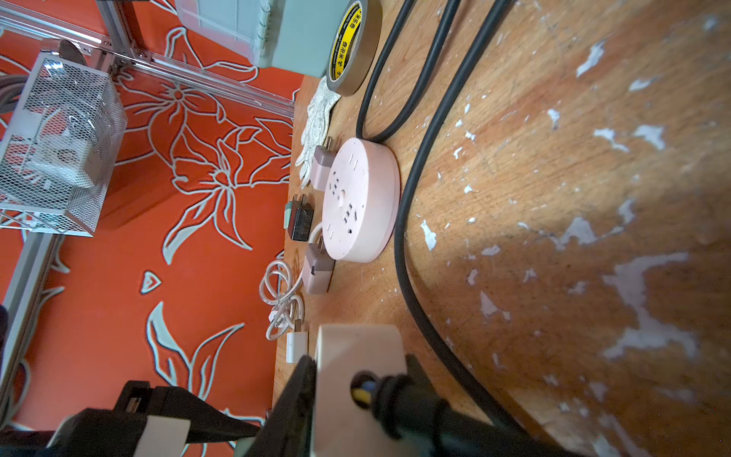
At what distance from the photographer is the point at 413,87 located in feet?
0.652

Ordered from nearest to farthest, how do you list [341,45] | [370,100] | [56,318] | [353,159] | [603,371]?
[603,371], [353,159], [370,100], [341,45], [56,318]

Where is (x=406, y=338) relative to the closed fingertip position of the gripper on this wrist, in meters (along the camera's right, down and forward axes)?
(0.032, 0.021, 0.075)

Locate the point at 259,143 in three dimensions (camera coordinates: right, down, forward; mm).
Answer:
(-274, -207, 716)

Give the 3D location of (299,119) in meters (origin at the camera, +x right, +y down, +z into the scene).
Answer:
(-0.143, -0.236, 0.629)

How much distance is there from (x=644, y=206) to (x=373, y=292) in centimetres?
16.7

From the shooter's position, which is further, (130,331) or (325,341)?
(130,331)

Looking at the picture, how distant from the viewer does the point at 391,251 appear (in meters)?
0.198

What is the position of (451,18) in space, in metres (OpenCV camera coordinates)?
(0.058, -0.117, 0.157)

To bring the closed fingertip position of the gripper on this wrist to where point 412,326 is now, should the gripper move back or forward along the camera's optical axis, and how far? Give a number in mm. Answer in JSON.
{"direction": "forward", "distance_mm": 71}

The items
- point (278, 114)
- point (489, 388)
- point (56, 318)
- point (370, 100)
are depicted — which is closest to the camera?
point (489, 388)

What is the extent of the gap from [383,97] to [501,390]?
22.6 cm

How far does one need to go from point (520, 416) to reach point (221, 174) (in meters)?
0.705

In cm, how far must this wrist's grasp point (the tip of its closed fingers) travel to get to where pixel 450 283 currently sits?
7.2

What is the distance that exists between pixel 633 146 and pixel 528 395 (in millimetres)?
90

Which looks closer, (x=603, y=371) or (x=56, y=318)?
(x=603, y=371)

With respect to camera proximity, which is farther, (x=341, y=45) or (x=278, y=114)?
(x=278, y=114)

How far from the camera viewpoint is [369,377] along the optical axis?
0.253 feet

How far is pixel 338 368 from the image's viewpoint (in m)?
0.079

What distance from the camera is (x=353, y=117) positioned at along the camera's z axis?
1.019 feet

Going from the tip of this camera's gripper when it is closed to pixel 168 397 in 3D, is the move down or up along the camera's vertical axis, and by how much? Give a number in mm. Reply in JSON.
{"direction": "down", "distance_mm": 89}

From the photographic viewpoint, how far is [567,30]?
103 millimetres

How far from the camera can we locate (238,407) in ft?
1.769

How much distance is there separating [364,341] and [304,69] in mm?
432

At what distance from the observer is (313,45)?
379mm

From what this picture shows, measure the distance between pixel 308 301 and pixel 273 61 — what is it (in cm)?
34.4

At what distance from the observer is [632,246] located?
7.9 centimetres
